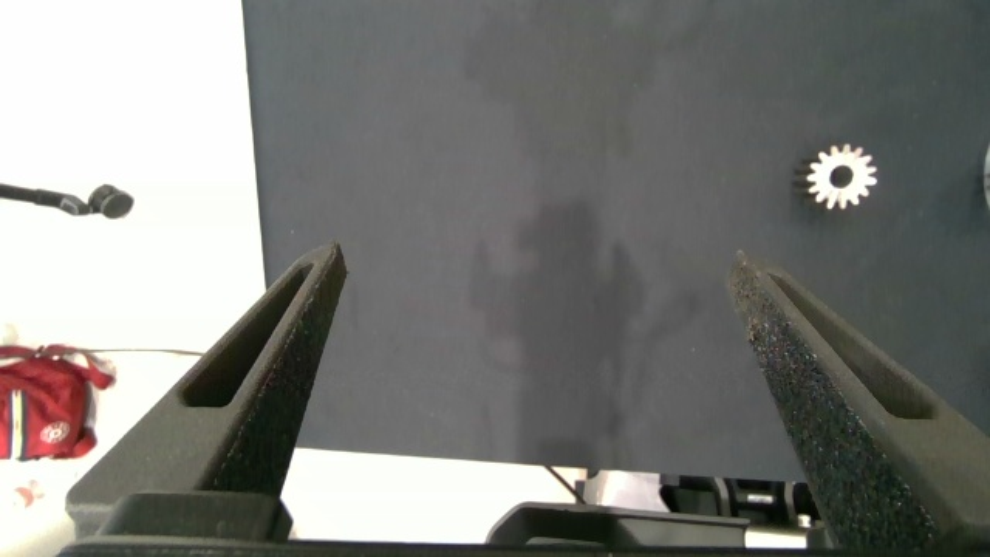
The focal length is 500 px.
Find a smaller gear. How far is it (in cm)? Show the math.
Position in the image: (840, 178)
Edge pixels: (820, 202), (862, 151)
Size in the image = sqrt((862 - 820)^2 + (202 - 151)^2) = 66 px
Real size: about 4.2 cm
Depth = focal length * real size / size in the image = 500 * 4.2 / 66 = 31.8 cm
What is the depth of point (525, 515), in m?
0.419
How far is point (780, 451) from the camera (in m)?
0.393
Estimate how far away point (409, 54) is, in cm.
38.2
